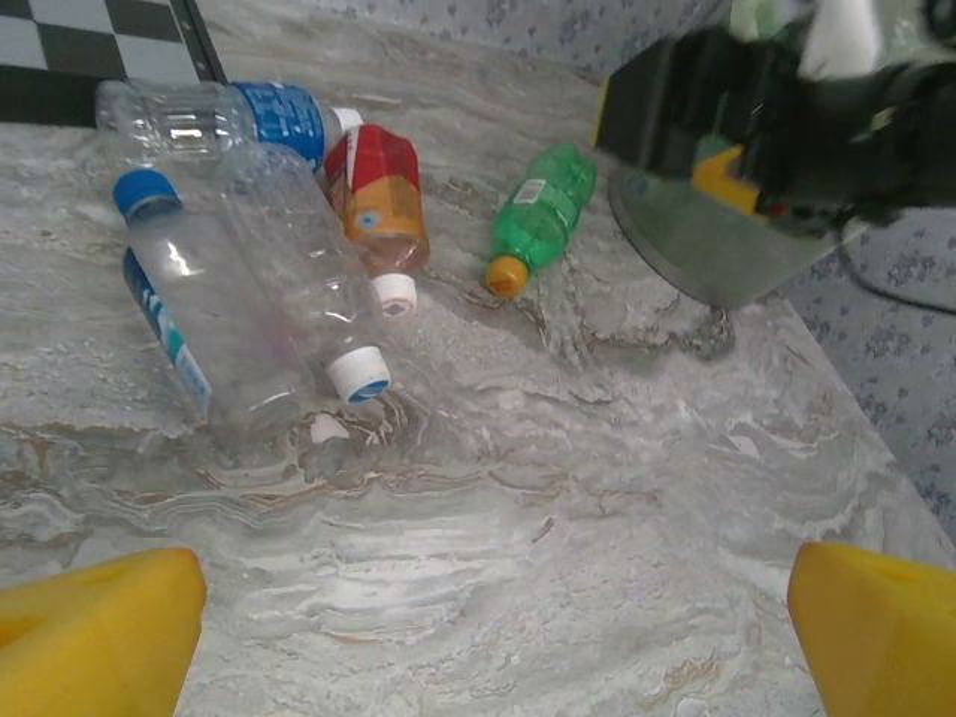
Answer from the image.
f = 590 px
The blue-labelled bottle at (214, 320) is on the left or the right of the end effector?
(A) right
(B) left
B
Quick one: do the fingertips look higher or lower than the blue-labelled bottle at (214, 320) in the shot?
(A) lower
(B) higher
A
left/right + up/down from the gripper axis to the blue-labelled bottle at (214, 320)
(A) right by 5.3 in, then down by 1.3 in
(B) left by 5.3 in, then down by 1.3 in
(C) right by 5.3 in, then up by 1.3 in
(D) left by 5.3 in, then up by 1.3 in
B
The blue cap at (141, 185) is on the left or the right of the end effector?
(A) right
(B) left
B
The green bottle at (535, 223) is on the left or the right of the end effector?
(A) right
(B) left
A
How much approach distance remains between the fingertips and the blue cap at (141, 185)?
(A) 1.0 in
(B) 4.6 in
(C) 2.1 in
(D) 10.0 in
D
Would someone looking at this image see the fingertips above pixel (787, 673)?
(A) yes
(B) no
A
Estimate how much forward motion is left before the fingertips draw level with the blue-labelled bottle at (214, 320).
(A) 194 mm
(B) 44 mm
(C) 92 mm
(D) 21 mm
A
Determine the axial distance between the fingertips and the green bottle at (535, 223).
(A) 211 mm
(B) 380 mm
B
